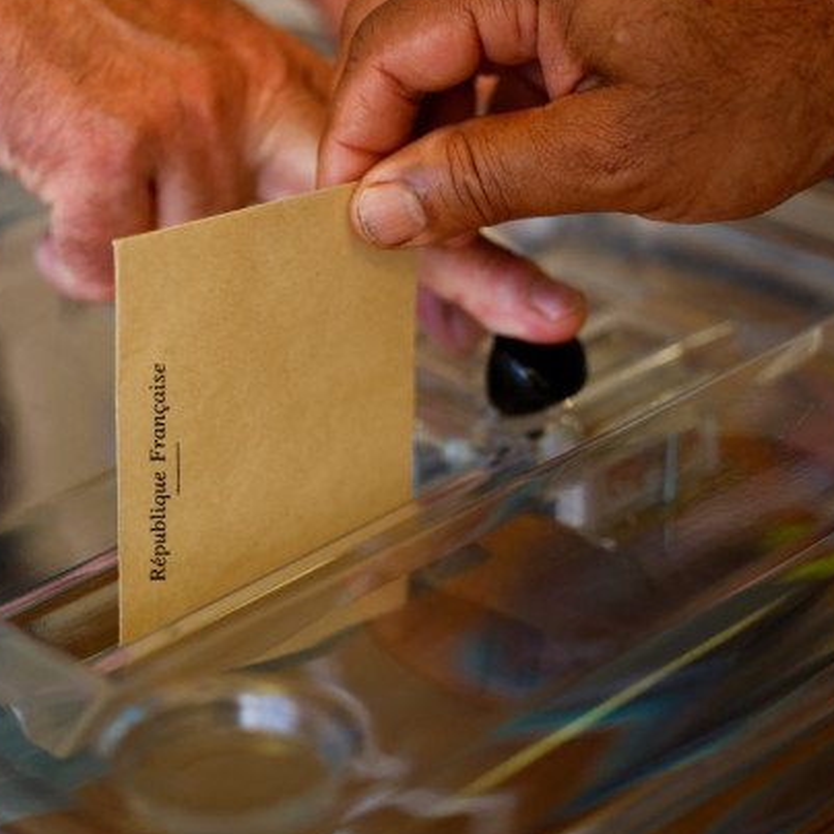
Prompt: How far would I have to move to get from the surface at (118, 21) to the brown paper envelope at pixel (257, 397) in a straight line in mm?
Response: Straight line: 174 mm.

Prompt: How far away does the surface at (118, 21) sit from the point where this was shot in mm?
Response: 747 mm.

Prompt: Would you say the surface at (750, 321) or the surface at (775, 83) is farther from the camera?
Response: The surface at (750, 321) is further away.

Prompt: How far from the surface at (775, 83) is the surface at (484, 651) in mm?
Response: The distance is about 169 mm.

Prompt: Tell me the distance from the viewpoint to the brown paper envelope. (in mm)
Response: Its depth is about 618 mm.

